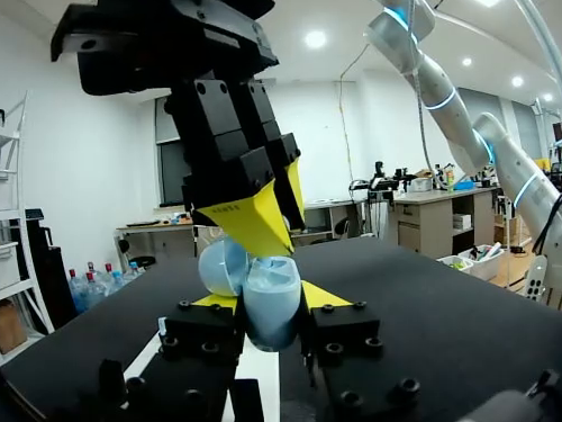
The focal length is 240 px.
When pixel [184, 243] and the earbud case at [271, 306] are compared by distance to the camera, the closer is the earbud case at [271, 306].
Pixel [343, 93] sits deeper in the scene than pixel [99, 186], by 84.5 cm.
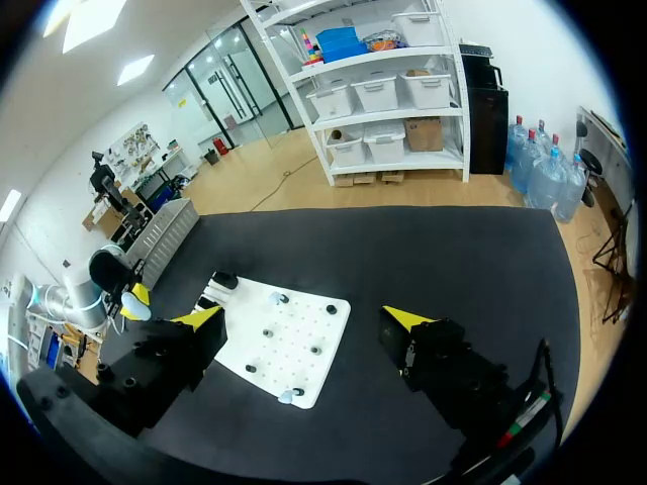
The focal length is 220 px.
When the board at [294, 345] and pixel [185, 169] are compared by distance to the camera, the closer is the board at [294, 345].
